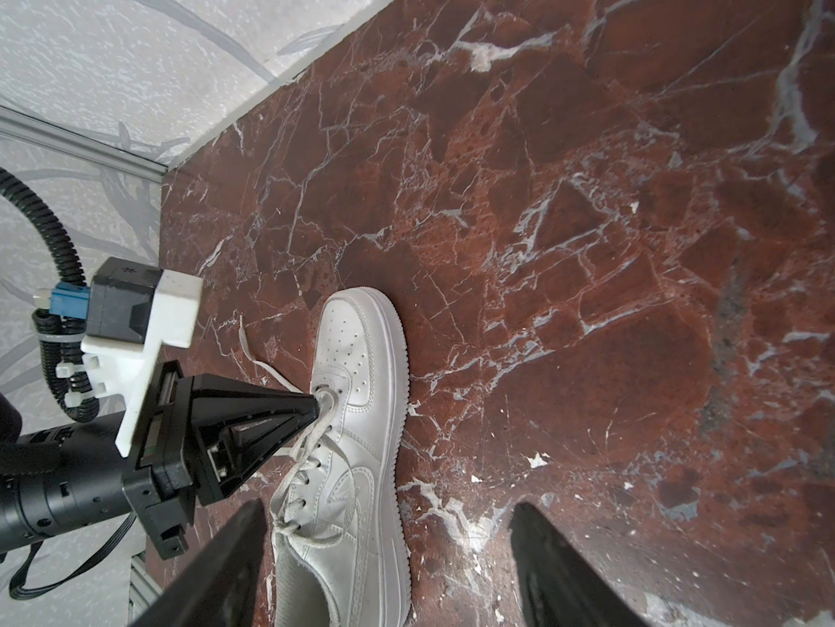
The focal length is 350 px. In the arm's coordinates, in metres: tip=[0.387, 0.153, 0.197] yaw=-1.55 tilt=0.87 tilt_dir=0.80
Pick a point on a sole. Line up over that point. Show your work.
Sole: at (393, 554)
Spot straight below the gripper: (556, 420)
Error right in the picture ≈ -0.125 m
Error up in the picture ≈ -0.110 m
Picture right, in the arm's axes = (cos(yaw), sin(yaw)) = (cos(-1.55), sin(-1.55)) = (0.021, -1.000)
Picture up, in the arm's axes = (-sin(yaw), cos(yaw)) = (1.000, 0.021)
Move = error right × picture right + error up × picture up = -0.125 × (0.021, -1.000) + (-0.110) × (1.000, 0.021) = (-0.113, 0.123) m
Target = tip + move = (0.387, 0.153) + (-0.113, 0.123) = (0.274, 0.276) m
Length of the move = √((-0.113)² + 0.123²) = 0.167 m
Already lined up (within 0.02 m)? 0.167 ≥ 0.02, so no
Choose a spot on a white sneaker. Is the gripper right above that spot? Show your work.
White sneaker: at (341, 556)
Spot straight below the gripper: (556, 420)
Error right in the picture ≈ -0.126 m
Error up in the picture ≈ -0.089 m
Picture right, in the arm's axes = (cos(yaw), sin(yaw)) = (cos(-1.55), sin(-1.55)) = (0.021, -1.000)
Picture up, in the arm's axes = (-sin(yaw), cos(yaw)) = (1.000, 0.021)
Move = error right × picture right + error up × picture up = -0.126 × (0.021, -1.000) + (-0.089) × (1.000, 0.021) = (-0.092, 0.124) m
Target = tip + move = (0.387, 0.153) + (-0.092, 0.124) = (0.295, 0.277) m
Length of the move = √((-0.092)² + 0.124²) = 0.154 m
Lined up (within 0.02 m)? 0.154 ≥ 0.02, so no
